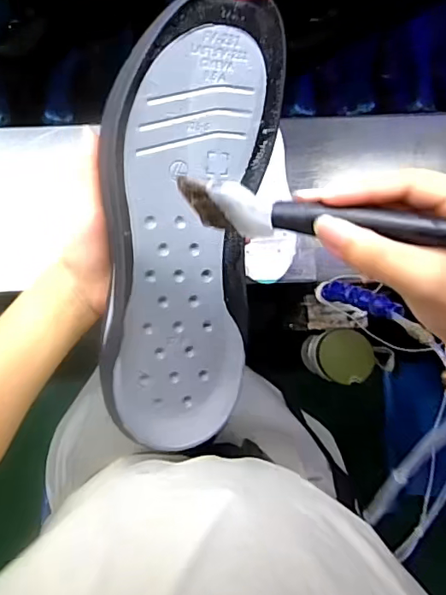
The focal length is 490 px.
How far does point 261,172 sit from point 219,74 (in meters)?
0.072

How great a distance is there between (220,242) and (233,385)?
0.101 m

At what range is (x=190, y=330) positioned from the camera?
355 millimetres

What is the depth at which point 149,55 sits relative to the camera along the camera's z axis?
272 mm

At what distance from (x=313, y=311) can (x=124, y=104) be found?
528mm

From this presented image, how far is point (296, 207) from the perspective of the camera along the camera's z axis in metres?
0.252

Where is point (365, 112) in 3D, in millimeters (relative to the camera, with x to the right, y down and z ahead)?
(215, -300, 762)

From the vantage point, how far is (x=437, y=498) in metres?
0.555

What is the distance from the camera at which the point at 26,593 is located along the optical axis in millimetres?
228

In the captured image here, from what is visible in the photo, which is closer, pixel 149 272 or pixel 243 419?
pixel 149 272

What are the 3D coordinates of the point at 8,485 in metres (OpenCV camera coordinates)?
(-0.265, 0.215, 0.615)

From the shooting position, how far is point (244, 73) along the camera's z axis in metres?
0.309

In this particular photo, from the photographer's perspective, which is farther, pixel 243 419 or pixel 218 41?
pixel 243 419

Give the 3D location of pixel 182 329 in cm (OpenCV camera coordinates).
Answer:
(-3.2, 1.6, 35.2)

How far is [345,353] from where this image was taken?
0.731 m

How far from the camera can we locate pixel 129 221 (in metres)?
0.311

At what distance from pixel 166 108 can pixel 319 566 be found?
0.252 metres

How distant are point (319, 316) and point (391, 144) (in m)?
0.273

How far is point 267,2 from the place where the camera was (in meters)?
0.283
